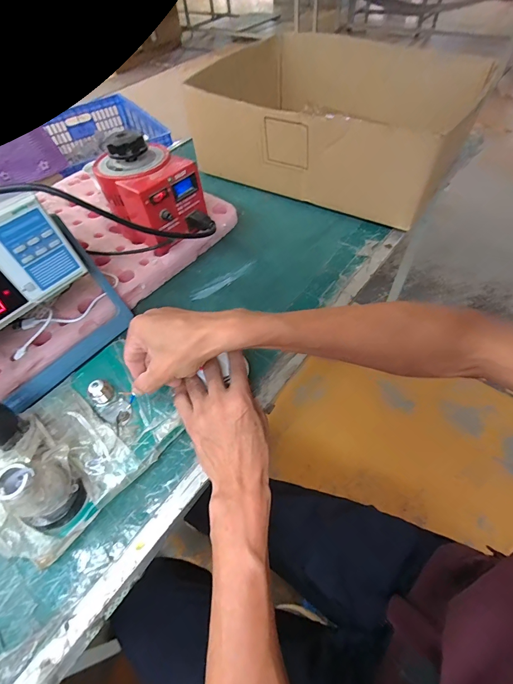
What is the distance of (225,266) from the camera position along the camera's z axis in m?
0.544

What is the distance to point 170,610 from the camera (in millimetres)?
477

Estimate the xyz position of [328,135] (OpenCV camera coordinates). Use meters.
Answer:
(0.116, -0.331, 0.530)

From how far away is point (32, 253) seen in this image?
352 millimetres

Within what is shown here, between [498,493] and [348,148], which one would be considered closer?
[348,148]

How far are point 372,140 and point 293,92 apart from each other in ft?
1.462

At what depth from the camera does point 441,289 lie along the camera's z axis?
148.7 centimetres

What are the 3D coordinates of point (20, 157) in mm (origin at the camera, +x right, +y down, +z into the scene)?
(-916, -717, 1277)

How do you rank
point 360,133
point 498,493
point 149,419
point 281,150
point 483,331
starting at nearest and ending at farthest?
point 483,331
point 149,419
point 360,133
point 281,150
point 498,493

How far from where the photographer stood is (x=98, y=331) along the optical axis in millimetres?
465

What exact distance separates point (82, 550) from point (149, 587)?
221 mm

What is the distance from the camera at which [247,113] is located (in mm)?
542

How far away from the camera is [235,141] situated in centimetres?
60.1

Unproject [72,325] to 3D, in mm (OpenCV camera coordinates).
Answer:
(-251, -22, 449)

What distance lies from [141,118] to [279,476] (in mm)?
1979

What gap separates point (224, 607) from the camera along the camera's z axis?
10.64 inches

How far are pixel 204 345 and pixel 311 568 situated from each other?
0.373 metres

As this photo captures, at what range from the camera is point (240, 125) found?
0.568 metres

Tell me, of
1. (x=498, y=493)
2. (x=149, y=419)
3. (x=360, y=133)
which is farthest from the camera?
(x=498, y=493)

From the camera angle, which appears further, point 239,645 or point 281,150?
point 281,150

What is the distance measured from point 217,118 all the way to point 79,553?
0.661m

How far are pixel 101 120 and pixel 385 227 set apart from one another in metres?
2.074

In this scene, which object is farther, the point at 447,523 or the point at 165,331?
the point at 447,523
